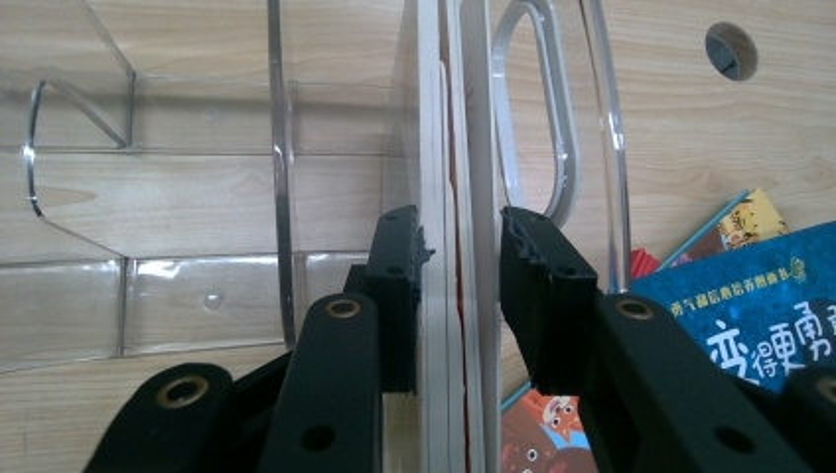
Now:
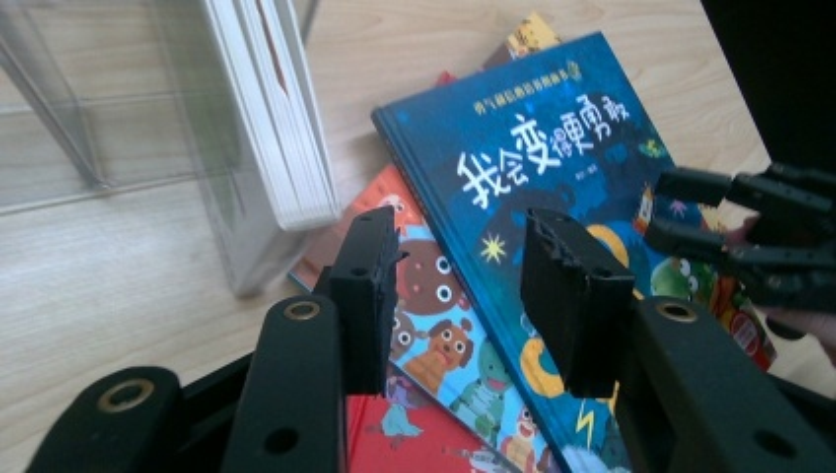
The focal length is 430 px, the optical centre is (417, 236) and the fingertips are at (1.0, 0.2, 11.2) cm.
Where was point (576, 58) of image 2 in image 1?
[804, 254]
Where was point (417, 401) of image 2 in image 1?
out of view
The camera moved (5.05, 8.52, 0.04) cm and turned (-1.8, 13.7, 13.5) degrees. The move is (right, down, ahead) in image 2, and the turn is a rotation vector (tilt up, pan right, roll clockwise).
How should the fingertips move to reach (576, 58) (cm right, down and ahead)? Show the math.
Match in image 1: (804, 254)
Lens distortion: small
With the camera's turn undone = (804, 254) rotated by (1.8, -13.7, -13.5) degrees = (643, 173)
Parallax in y = 173 - 58 = 115 px
Pixels from centre = 173 - 236 = -63 px
Depth = (focal length * move down - pixels from centre * move ahead) / parallax = (430 * 8.52 - (-63) * 0.04) / 115 = (3663.6 - (-2.52)) / 115 = 3666.12 / 115 = 31.9 cm
Right of the camera: about 11.9 cm
Down from the camera: about -13.3 cm
From the fingertips = (right, down, depth) - fingertips = (11.9, -13.3, 31.9) - (1.0, 0.2, 11.2) = (10.9, -13.5, 20.7) cm
Between the fingers? no
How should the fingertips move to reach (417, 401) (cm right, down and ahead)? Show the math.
Match in image 1: out of view, so can't triangulate
Estimated depth: about 22.6 cm
Right of the camera = (x - centre x) * depth / focal length = (417 - 417) * 22.6 / 430 = 0.0 cm
Down from the camera = (y - centre y) * depth / focal length = (401 - 236) * 22.6 / 430 = 8.7 cm
From the fingertips = (right, down, depth) - fingertips = (0.0, 8.7, 22.6) - (1.0, 0.2, 11.2) = (-1.0, 8.5, 11.4) cm
Between the fingers? no
